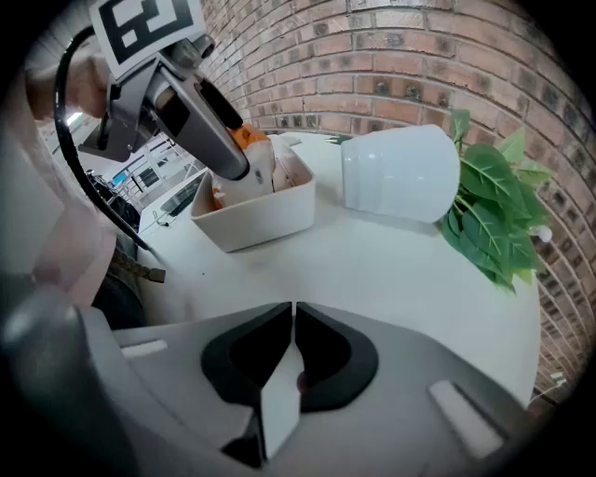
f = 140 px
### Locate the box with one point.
[256, 215]

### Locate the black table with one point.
Not found.

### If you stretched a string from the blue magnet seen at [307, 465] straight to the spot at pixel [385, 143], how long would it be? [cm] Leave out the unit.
No blue magnet visible.

